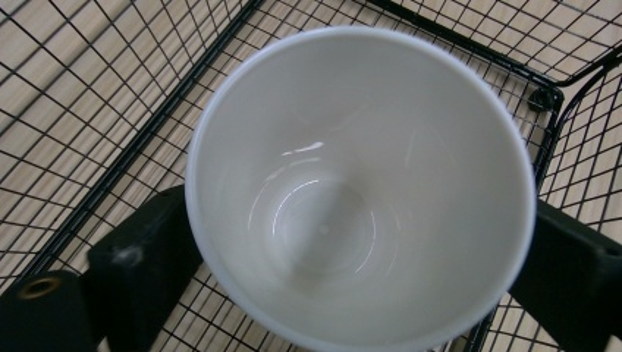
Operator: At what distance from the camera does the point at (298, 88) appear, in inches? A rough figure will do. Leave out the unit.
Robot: 4
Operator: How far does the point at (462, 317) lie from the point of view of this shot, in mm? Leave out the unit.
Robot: 60
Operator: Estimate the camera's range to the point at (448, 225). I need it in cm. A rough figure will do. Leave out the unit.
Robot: 9
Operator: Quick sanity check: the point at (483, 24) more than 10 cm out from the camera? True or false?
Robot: True.
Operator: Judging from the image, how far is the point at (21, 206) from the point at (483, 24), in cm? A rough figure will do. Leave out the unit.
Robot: 31
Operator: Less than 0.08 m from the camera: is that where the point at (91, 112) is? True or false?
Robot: False.
